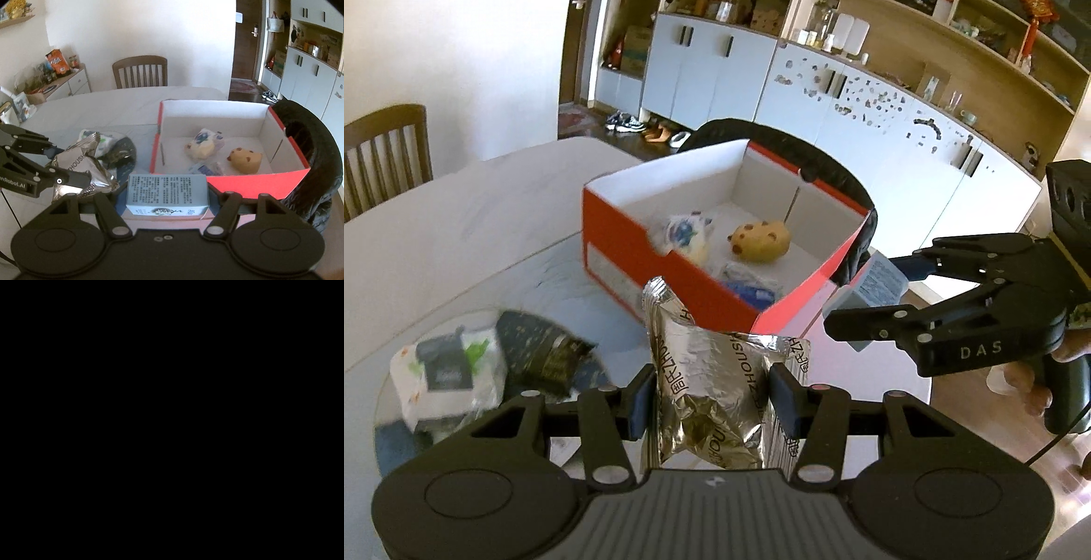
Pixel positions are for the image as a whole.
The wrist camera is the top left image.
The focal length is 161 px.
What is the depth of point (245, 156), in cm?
29.5
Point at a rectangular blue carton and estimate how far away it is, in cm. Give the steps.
Pixel: (167, 193)
Edge pixels: (126, 194), (208, 195)
Size in pixels = √((208 − 126)² + (195 − 194)²) = 82 px
Real size ≈ 5.9 cm
Depth = focal length × real size ÷ size in pixels = 161 × 5.9 ÷ 82 = 11.6 cm
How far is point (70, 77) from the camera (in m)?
0.92
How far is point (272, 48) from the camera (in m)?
1.87
